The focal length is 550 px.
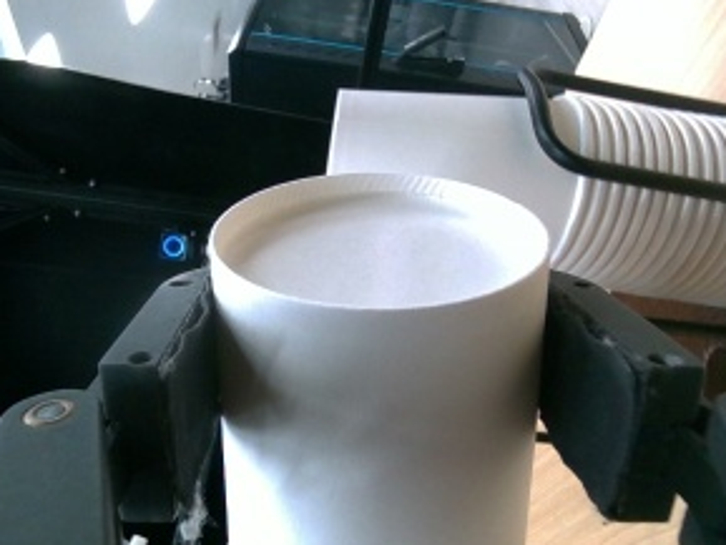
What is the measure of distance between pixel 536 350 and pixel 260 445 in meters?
0.05

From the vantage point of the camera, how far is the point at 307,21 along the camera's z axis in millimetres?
1666

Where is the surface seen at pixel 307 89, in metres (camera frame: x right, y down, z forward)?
(-0.152, -0.499, 1.483)

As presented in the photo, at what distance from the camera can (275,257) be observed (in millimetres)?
89

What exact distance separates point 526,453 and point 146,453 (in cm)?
6.2

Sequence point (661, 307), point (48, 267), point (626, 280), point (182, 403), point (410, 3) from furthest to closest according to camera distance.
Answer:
point (48, 267), point (410, 3), point (661, 307), point (626, 280), point (182, 403)

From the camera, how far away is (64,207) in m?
2.07

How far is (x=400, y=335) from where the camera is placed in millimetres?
73

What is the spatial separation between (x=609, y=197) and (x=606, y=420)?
0.446 ft

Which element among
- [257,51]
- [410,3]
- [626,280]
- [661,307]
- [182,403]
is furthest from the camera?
[410,3]

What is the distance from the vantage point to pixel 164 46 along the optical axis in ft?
10.61

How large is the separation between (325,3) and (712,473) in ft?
6.35

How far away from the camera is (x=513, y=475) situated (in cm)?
9.1

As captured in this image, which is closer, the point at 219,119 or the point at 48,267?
the point at 219,119

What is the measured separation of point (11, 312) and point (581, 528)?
2.56 metres

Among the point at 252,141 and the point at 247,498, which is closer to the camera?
the point at 247,498

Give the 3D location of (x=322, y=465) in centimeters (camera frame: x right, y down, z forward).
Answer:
(-0.6, 2.9, 8.0)

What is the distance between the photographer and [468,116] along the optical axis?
202mm

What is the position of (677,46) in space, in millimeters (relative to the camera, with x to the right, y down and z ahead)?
(187, -135, 338)

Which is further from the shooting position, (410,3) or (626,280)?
(410,3)

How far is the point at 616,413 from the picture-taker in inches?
3.02

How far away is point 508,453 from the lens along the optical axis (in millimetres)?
88

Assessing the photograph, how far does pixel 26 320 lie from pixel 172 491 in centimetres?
268.1
